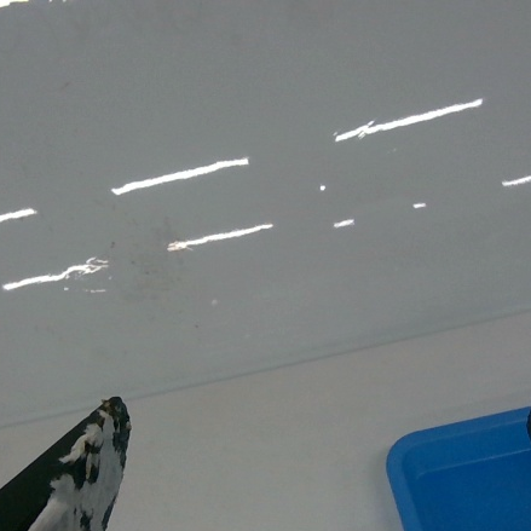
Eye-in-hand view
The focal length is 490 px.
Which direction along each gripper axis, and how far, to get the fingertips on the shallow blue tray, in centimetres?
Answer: Along the gripper's own axes, the shallow blue tray is offset from the fingertips by 14.7 centimeters to the right, 27.9 centimeters down and 16.9 centimeters forward.
